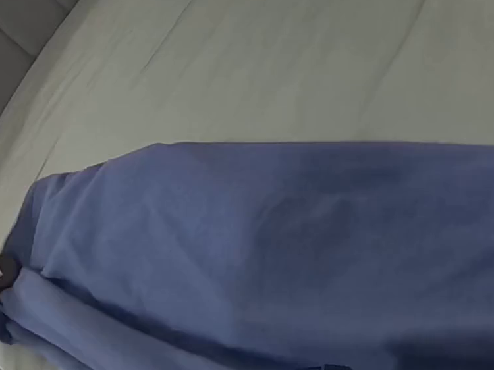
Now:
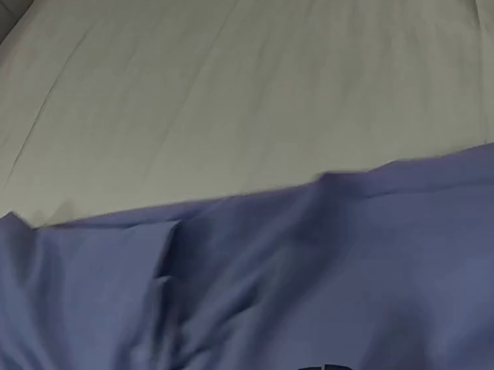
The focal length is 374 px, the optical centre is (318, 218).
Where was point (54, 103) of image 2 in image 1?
[199, 15]
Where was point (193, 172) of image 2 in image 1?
[436, 120]
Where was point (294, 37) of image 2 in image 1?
out of view
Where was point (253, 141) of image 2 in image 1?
out of view
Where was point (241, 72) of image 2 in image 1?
[483, 14]
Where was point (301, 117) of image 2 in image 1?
out of view
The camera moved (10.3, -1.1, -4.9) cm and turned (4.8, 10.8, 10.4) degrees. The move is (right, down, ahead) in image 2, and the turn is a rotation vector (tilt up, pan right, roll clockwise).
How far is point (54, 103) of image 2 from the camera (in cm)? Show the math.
Match in image 1: (199, 15)
Lens distortion: too large to triangulate
Depth ≈ 36.9 cm
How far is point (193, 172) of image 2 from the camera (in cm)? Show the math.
Match in image 1: (436, 120)
Lens distortion: too large to triangulate
Depth ≈ 24.6 cm
